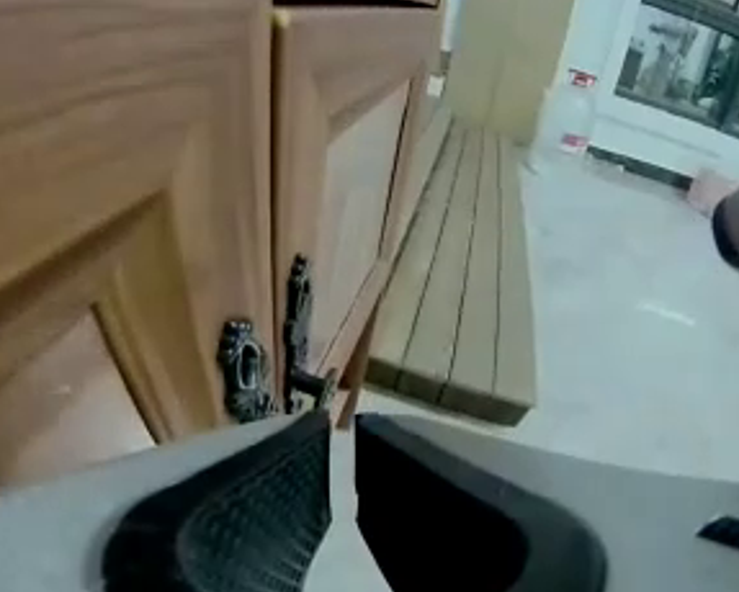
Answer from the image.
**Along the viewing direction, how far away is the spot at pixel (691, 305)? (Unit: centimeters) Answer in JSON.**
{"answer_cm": 116.6}

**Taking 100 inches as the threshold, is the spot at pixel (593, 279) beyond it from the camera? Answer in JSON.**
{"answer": false}

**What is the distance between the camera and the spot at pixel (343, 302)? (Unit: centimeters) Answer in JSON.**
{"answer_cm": 29.0}

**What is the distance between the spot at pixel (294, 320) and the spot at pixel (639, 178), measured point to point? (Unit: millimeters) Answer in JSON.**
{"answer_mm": 2645}

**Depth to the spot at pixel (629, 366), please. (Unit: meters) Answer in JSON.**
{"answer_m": 0.921}

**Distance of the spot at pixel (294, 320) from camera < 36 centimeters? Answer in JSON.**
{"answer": true}

